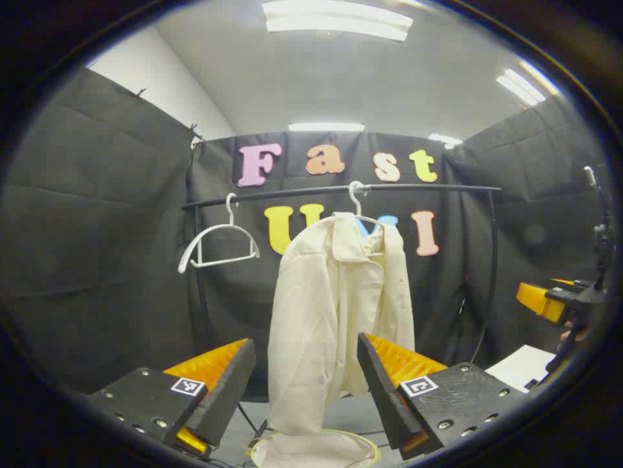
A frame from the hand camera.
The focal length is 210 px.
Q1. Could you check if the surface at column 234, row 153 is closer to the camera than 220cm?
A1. yes

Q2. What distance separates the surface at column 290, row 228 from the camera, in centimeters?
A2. approximately 118.3cm

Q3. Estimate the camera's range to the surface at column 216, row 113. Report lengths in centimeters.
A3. approximately 209.7cm

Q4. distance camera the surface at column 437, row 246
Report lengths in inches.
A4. approximately 43.3in

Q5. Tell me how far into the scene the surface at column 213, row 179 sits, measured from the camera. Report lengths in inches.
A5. approximately 48.4in

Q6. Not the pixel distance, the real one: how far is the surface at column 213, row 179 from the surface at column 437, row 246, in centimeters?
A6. approximately 150.4cm

